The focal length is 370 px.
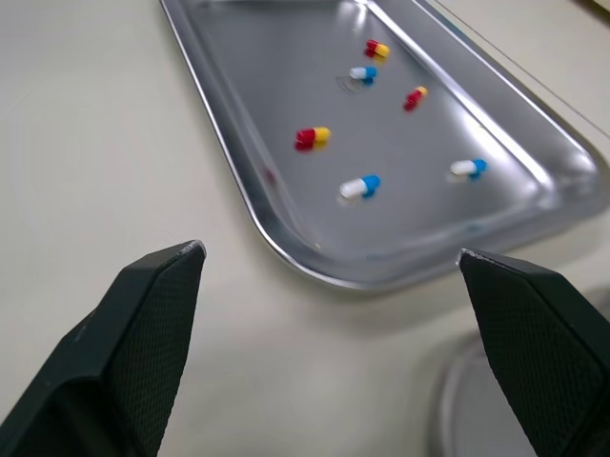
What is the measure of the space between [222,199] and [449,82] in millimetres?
204

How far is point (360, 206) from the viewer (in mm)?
195

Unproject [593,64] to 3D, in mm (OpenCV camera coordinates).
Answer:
(275, -160, 353)

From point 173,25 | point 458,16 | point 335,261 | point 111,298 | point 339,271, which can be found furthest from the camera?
point 458,16

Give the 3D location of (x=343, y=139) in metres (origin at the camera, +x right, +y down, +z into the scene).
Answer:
(0.022, -0.055, 0.224)

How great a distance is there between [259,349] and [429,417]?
0.07m

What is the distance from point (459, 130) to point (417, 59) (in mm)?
86

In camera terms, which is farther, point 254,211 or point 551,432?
point 254,211

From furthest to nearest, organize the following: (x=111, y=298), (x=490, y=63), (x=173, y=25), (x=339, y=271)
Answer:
(x=490, y=63), (x=173, y=25), (x=339, y=271), (x=111, y=298)

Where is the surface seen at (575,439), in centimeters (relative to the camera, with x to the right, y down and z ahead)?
(4.5, 3.5, 6.2)

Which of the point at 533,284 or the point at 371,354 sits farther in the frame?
the point at 371,354

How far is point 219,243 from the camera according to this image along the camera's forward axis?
0.556 feet

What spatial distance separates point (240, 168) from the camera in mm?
164

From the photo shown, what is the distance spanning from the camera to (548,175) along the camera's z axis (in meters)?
0.23

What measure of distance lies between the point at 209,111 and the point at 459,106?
0.600ft

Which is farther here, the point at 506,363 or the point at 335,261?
the point at 335,261

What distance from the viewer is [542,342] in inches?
2.71

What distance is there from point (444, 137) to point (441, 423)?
0.18 m

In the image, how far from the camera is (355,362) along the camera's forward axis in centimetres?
14.3

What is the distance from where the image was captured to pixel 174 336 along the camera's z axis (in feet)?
0.26

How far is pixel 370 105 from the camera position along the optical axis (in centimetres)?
25.0

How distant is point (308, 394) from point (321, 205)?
0.09m

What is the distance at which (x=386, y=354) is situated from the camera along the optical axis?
0.14 metres
